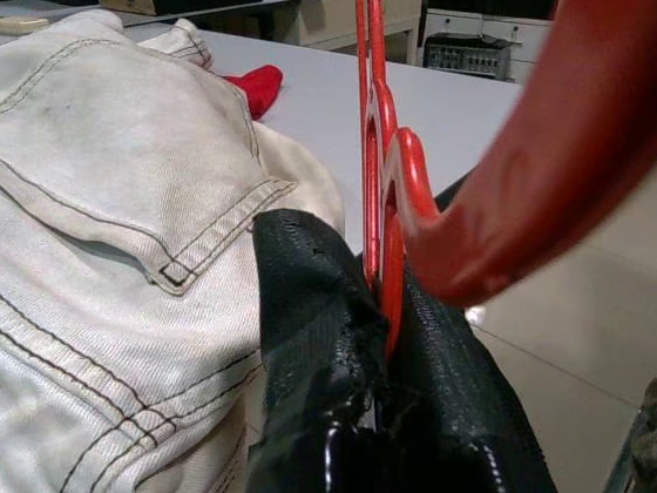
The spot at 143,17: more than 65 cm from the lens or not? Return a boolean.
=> true
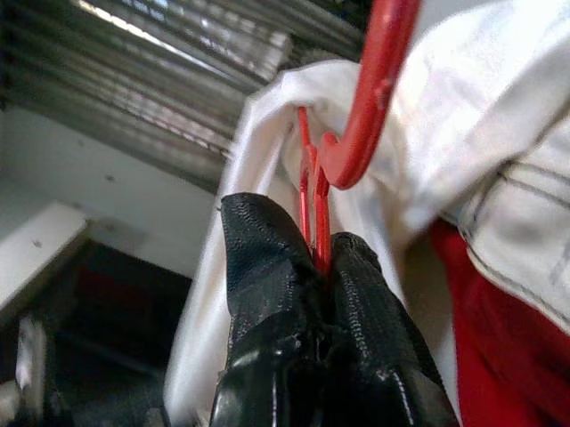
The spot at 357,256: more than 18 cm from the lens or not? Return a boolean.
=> false
